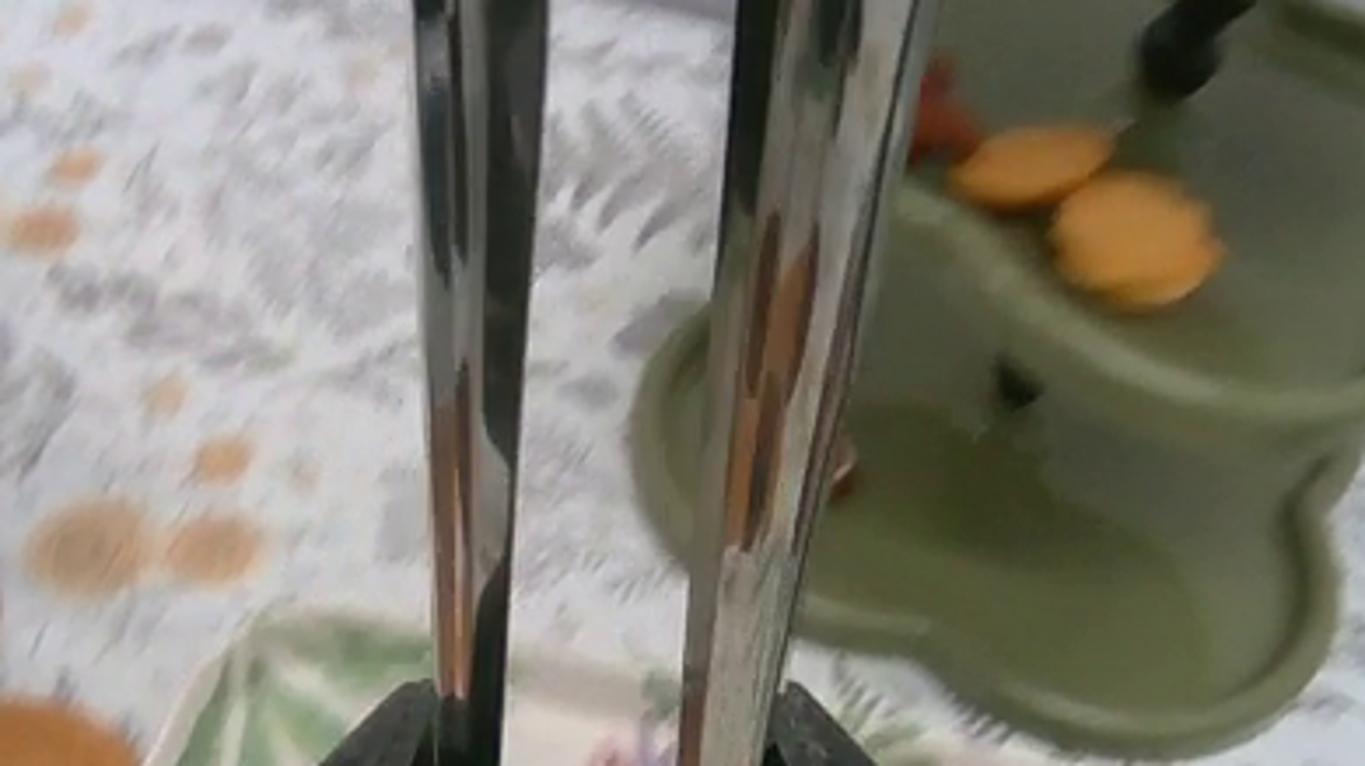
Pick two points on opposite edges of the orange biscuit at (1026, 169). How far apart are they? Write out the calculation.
Real size ≈ 3.8 cm
Opposite edges: (953, 169), (1100, 169)
Apparent size = 1100 - 953 = 147 px
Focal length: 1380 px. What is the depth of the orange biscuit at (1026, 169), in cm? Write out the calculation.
Distance from the camera = focal length * real size / apparent size = 1380 * 3.8 / 147 = 35.7 cm
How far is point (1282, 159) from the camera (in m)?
0.398
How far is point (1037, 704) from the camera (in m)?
0.433
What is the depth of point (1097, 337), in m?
0.332
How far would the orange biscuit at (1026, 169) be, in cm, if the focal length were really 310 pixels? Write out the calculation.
Distance from the camera = focal length * real size / apparent size = 310 * 3.8 / 147 = 8.0 cm
